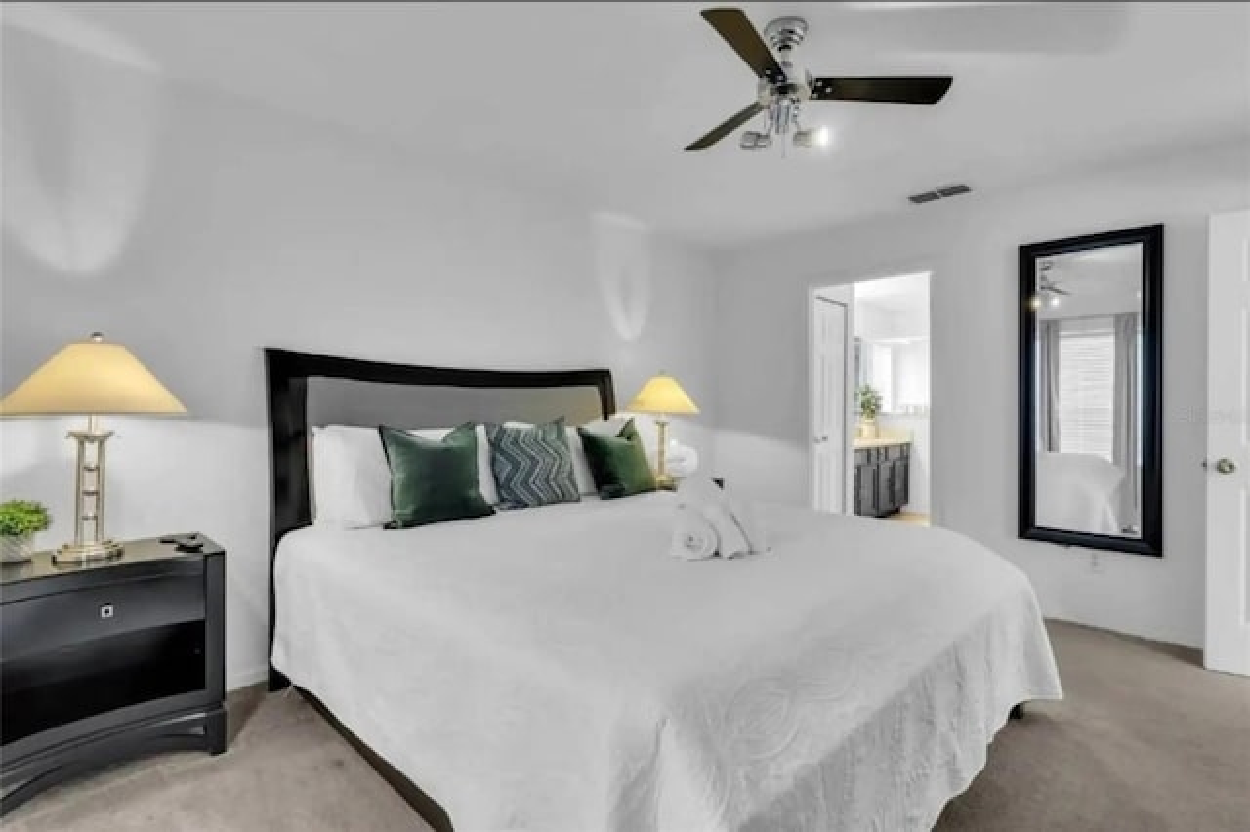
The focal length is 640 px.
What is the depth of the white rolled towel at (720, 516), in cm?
215.8
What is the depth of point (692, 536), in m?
2.123
